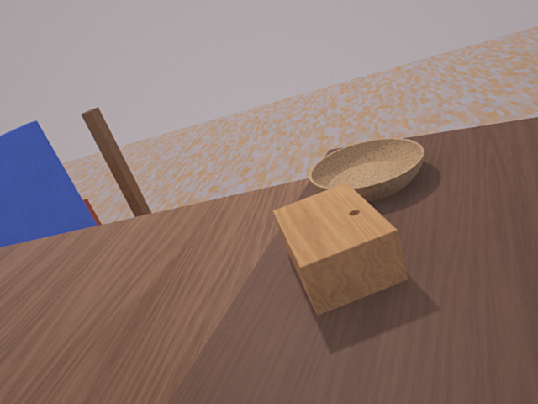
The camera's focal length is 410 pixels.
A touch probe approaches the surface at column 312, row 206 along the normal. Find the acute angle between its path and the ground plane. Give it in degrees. approx. 90°
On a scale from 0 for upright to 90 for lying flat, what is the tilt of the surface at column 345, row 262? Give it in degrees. approx. 0°
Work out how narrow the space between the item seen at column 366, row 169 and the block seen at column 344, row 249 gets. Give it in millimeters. approx. 20 millimetres
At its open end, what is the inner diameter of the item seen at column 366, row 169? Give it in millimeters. approx. 107 millimetres
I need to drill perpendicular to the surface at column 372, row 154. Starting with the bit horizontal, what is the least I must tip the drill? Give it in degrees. approx. 37°
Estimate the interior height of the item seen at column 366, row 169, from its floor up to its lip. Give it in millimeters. approx. 20 millimetres
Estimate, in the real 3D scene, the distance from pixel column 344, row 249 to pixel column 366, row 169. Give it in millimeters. approx. 198 millimetres
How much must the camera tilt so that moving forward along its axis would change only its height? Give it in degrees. approx. 66°
